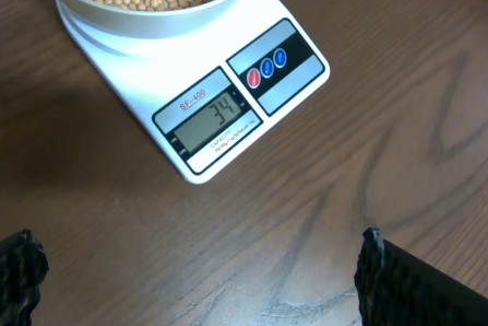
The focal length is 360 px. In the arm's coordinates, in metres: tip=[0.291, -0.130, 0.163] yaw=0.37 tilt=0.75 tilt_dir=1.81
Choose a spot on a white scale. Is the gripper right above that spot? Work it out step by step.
White scale: pixel (212, 99)
Where the gripper would land: (173, 242)
Error right in the picture ≈ 0.025 m
Error up in the picture ≈ 0.105 m
Picture right, in the arm's axes = (cos(yaw), sin(yaw)) = (cos(0.37), sin(0.37)) = (0.932, 0.362)
Picture up, in the arm's axes = (-sin(yaw), cos(yaw)) = (-0.362, 0.932)
Move = error right * picture right + error up * picture up = 0.025 * (0.932, 0.362) + 0.105 * (-0.362, 0.932) = (-0.015, 0.107) m
Target = tip + move = (0.291, -0.130) + (-0.015, 0.107) = (0.276, -0.023) m
Length of the move = sqrt((-0.015)^2 + 0.107^2) = 0.108 m
Lined up (within 0.02 m)? 0.108 >= 0.02, so no
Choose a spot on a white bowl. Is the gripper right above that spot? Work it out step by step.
White bowl: pixel (134, 15)
Where the gripper would land: (173, 242)
Error right in the picture ≈ -0.029 m
Error up in the picture ≈ 0.119 m
Picture right, in the arm's axes = (cos(yaw), sin(yaw)) = (cos(0.37), sin(0.37)) = (0.932, 0.362)
Picture up, in the arm's axes = (-sin(yaw), cos(yaw)) = (-0.362, 0.932)
Move = error right * picture right + error up * picture up = -0.029 * (0.932, 0.362) + 0.119 * (-0.362, 0.932) = (-0.070, 0.100) m
Target = tip + move = (0.291, -0.130) + (-0.070, 0.100) = (0.221, -0.030) m
Length of the move = sqrt((-0.070)^2 + 0.100^2) = 0.122 m
Lined up (within 0.02 m)? 0.122 >= 0.02, so no
